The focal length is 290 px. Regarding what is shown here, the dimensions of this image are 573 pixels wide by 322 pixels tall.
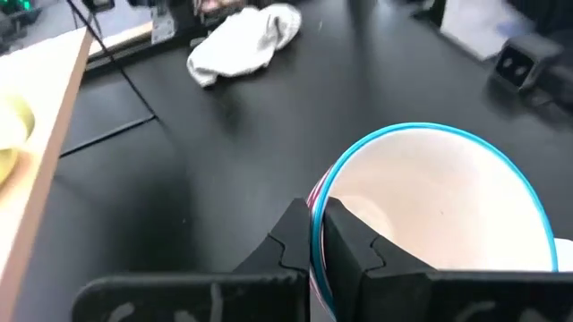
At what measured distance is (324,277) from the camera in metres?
0.086

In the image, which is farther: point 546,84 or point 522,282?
point 546,84

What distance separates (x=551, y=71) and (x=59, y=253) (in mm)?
581

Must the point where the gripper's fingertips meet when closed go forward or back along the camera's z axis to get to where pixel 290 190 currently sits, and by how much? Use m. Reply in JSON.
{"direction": "forward", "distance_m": 0.211}

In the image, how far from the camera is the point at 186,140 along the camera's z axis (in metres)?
0.412

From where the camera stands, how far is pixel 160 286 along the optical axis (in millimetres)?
35

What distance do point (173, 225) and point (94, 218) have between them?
119 millimetres

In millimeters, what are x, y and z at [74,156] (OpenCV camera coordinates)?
(-336, -11, 450)

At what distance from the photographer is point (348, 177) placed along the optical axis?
11.8 cm

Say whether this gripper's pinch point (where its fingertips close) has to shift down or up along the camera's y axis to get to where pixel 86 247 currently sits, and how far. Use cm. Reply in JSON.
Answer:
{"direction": "down", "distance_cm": 8.0}

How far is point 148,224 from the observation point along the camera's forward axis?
0.338 m

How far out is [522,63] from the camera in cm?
30.9

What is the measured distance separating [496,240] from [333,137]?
254 mm

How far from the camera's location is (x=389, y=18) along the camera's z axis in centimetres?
48.3

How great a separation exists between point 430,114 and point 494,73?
0.097 m

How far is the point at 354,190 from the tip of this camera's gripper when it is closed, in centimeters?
2.5

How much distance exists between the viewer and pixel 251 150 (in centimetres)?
37.1

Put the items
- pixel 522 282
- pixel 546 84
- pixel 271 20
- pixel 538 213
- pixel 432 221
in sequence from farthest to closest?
1. pixel 271 20
2. pixel 546 84
3. pixel 432 221
4. pixel 538 213
5. pixel 522 282

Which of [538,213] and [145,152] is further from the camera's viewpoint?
[145,152]

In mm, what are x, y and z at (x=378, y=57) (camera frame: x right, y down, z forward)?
(132, -157, 426)

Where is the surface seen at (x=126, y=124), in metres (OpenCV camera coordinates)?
(-0.264, -0.063, 0.468)

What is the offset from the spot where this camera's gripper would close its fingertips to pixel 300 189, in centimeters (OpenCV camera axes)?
(0.3, 0.9, 21.0)

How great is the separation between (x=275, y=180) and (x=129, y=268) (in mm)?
183

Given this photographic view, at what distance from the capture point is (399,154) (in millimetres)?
115

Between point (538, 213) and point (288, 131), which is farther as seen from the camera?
point (288, 131)

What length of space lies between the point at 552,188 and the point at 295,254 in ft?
1.005

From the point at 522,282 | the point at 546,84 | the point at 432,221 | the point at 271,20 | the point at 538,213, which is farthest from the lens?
the point at 271,20
